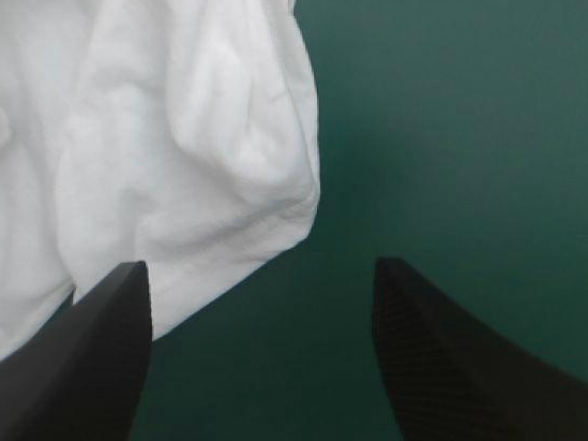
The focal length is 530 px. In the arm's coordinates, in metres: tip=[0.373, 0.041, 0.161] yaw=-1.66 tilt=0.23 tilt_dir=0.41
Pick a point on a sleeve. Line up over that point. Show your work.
Sleeve: pixel (198, 141)
Spot straight below the gripper: (274, 217)
Offset right in the image ≈ -0.025 m
Offset up in the image ≈ 0.028 m
Image right, in the arm's axes = (cos(yaw), sin(yaw)) = (cos(-1.66), sin(-1.66)) = (-0.089, -0.996)
Image up, in the arm's axes = (-sin(yaw), cos(yaw)) = (0.996, -0.089)
Move = offset right × image right + offset up × image up = -0.025 × (-0.089, -0.996) + 0.028 × (0.996, -0.089) = (0.030, 0.022) m
New position = tip + move = (0.373, 0.041) + (0.030, 0.022) = (0.403, 0.063) m
Distance to move = √(0.030² + 0.022²) = 0.037 m
Already lined up (within 0.02 m)? 0.037 ≥ 0.02, so no
